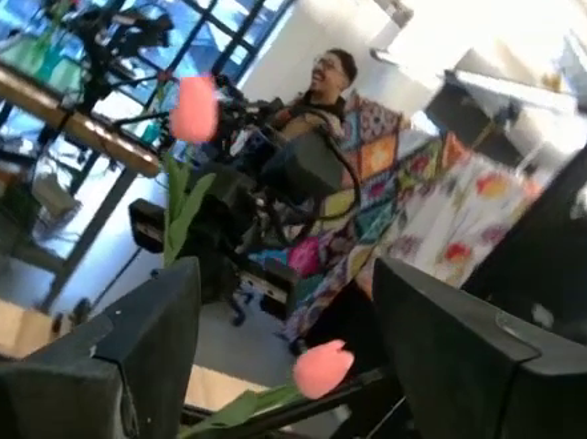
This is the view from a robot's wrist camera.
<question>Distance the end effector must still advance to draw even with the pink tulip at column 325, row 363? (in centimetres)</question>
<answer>16.7 cm.</answer>
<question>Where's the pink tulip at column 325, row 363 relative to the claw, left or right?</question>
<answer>Right.</answer>
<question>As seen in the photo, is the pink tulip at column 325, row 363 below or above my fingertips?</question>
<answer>Below.</answer>
